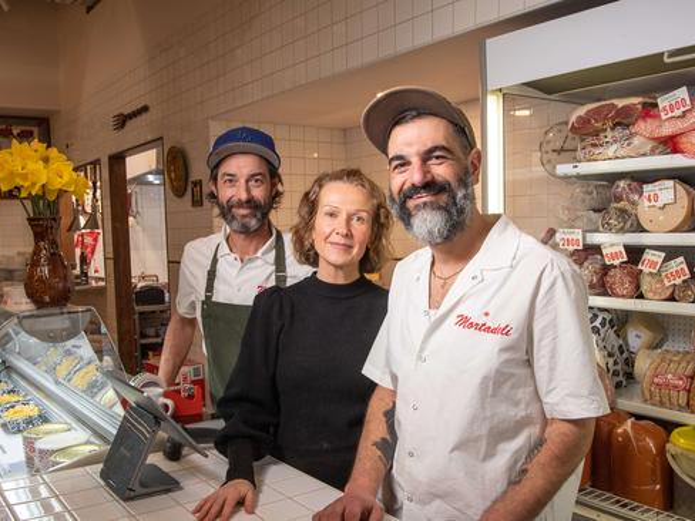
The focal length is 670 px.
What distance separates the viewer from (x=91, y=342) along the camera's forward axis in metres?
2.07

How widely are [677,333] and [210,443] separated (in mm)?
1840

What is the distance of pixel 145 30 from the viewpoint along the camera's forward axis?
6.04 m

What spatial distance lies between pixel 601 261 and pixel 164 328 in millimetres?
5111

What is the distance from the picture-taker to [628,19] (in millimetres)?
2123

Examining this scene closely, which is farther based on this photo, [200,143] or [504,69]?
[200,143]

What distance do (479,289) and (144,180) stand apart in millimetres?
7166

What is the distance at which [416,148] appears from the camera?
1.64 metres

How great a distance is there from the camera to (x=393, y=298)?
1.82 m

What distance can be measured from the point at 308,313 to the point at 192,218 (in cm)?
359

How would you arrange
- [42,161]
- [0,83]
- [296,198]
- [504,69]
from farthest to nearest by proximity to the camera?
1. [0,83]
2. [296,198]
3. [504,69]
4. [42,161]

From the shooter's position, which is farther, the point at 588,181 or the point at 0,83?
the point at 0,83

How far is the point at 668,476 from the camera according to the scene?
94.7 inches

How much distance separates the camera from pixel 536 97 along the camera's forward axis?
261cm

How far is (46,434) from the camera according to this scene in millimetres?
2020

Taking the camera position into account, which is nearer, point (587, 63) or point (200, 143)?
point (587, 63)

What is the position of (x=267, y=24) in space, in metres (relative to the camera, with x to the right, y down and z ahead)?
(-0.52, -1.51, 4.31)

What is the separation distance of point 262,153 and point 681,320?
1745 millimetres

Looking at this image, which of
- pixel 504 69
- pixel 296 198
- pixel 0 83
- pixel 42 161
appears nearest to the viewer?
pixel 42 161

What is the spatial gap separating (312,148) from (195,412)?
2529 millimetres

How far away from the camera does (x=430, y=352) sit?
1609mm

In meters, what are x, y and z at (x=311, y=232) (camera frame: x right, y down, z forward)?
(-0.12, -0.09, 2.23)

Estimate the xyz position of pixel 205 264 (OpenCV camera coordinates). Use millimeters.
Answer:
(-614, 16, 2903)
